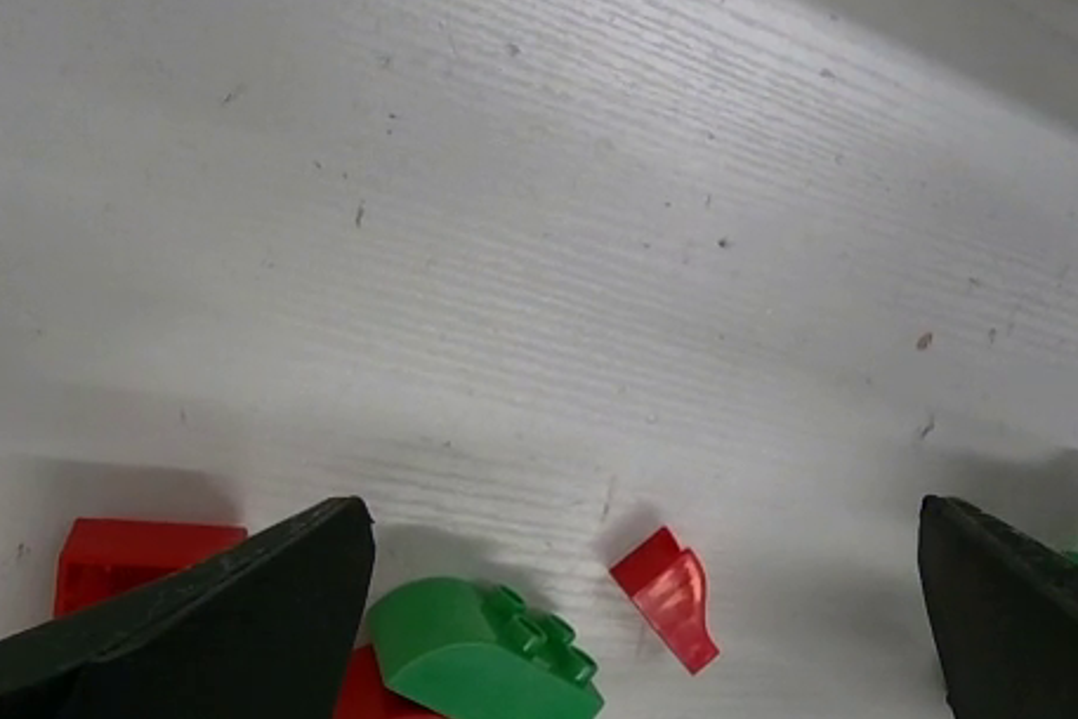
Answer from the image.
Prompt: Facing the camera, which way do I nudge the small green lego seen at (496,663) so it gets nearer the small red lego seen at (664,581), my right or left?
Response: left

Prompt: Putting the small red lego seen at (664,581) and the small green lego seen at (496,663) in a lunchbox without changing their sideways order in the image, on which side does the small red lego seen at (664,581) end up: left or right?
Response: right

